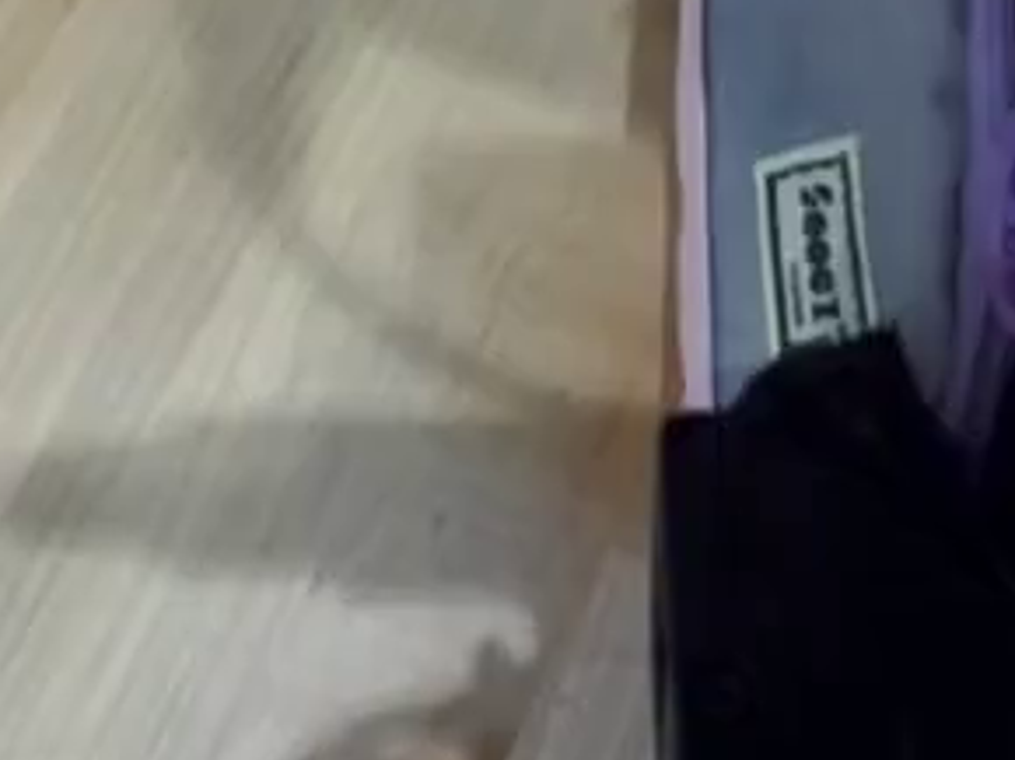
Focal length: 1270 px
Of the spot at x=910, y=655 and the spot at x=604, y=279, the spot at x=604, y=279 is lower.
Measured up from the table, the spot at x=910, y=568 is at 15.0 centimeters.
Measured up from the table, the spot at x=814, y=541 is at 14.6 centimeters.
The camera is 26.0 centimeters above the table.
